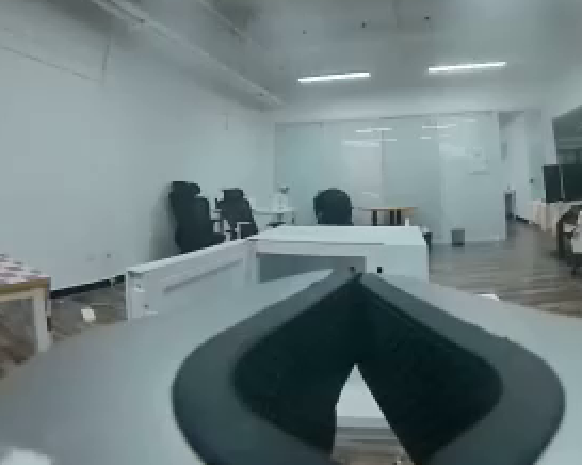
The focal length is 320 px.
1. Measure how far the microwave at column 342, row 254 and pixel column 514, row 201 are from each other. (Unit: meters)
My estimate is 6.25 metres.
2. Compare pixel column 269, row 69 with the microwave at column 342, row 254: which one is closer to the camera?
The microwave at column 342, row 254 is nearer the lens.
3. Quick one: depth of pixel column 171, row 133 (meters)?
That's 4.33 metres.
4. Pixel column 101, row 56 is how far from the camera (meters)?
About 3.08 metres from the camera.
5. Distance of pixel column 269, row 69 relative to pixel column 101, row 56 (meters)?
My estimate is 4.00 metres.
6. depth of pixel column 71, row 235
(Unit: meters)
I'd estimate 3.23 metres.
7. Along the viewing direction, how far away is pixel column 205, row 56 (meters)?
The depth is 3.84 metres.
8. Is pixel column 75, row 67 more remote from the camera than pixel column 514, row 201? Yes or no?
No.
